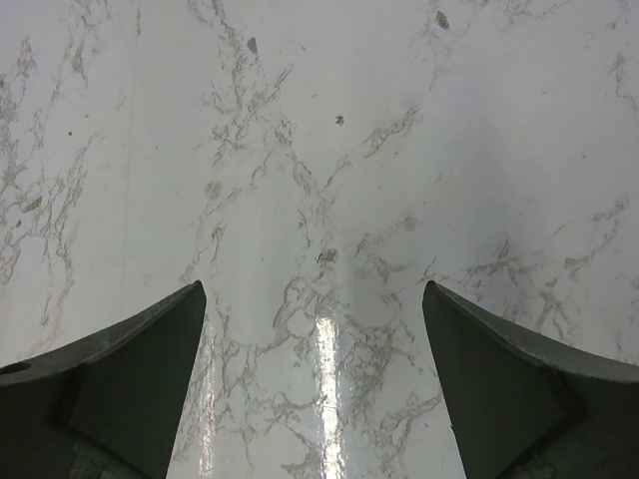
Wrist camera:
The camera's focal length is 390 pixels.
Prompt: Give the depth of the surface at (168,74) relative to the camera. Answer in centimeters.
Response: 30.1 centimeters

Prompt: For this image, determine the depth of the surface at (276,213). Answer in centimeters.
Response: 24.2 centimeters

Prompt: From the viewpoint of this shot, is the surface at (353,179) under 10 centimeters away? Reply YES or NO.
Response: NO

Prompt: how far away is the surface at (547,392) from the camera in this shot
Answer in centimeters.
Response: 7.0 centimeters

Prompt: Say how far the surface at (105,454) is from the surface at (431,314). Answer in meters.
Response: 0.108 meters

